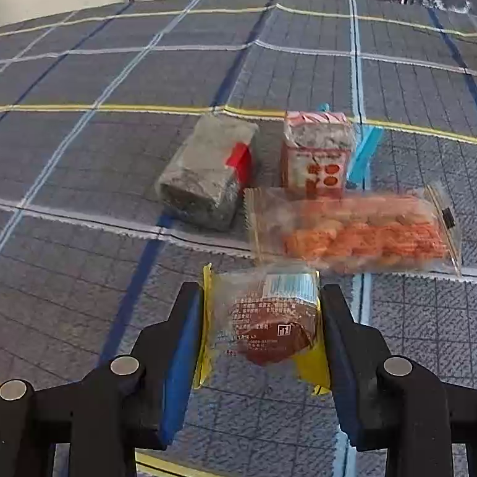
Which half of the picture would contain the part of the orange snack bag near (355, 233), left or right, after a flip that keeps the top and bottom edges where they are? left
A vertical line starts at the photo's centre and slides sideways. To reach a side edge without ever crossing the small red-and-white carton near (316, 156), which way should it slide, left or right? left
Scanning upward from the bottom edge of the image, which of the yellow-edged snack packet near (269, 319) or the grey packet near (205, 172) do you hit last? the grey packet
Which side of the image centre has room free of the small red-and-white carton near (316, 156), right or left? left
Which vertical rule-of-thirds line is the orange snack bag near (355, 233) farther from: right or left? left
